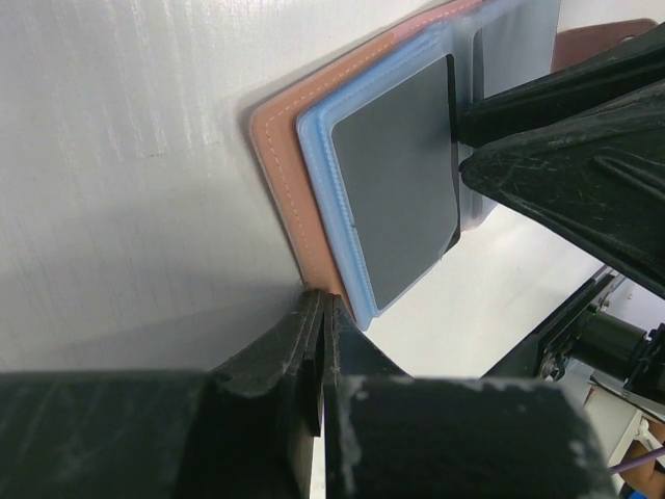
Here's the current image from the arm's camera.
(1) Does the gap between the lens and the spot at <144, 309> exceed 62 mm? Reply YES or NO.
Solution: YES
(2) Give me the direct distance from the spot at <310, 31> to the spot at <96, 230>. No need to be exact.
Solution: about 74 mm
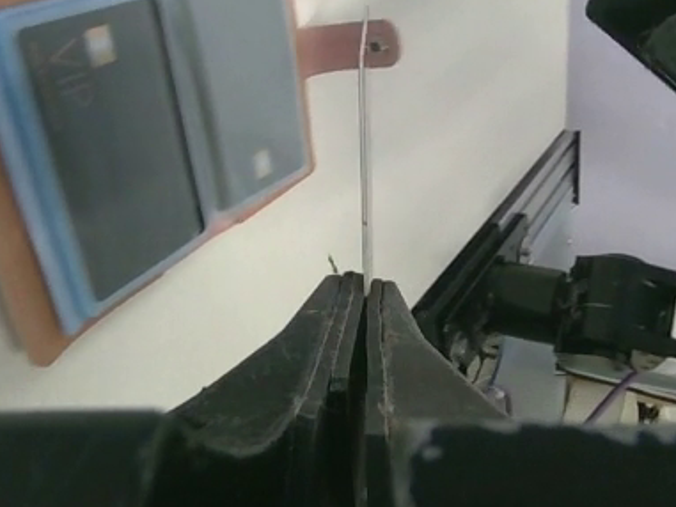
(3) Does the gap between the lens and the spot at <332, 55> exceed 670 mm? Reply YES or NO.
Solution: NO
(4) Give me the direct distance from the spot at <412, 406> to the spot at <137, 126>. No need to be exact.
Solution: about 174 mm
